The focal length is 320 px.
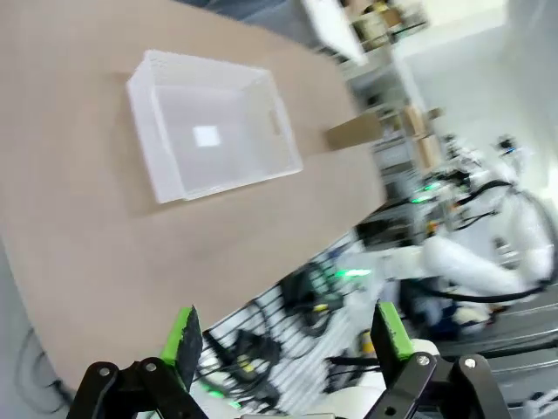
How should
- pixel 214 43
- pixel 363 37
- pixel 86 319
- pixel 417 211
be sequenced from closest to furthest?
pixel 86 319, pixel 214 43, pixel 417 211, pixel 363 37

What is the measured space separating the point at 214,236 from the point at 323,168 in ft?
2.09

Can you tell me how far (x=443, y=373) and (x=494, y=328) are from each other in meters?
3.65

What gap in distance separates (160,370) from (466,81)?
14.612ft

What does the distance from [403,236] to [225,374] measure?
2188mm

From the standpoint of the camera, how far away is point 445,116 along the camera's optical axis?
3.63 meters

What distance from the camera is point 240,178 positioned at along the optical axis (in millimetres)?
660

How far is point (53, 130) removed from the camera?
1.107 ft

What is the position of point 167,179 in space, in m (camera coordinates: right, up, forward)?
(-0.146, 0.052, 0.426)

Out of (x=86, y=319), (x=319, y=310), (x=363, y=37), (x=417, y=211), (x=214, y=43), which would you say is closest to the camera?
(x=86, y=319)

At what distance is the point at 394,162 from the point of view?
292.8cm

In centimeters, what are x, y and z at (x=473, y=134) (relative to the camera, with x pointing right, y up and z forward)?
(266.4, 107.4, 349.4)

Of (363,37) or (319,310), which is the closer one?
(319,310)

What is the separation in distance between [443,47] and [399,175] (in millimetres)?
2055

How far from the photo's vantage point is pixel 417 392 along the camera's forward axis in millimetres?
83

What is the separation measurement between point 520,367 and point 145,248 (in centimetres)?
299.2

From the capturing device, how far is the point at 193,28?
0.65 m

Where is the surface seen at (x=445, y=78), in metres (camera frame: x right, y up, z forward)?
(2.234, 1.782, 3.392)

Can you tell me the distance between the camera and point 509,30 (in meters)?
2.56

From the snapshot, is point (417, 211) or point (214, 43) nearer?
point (214, 43)

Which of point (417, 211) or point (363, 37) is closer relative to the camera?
point (417, 211)

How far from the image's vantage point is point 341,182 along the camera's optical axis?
47.01 inches

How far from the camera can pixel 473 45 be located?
291.3 centimetres
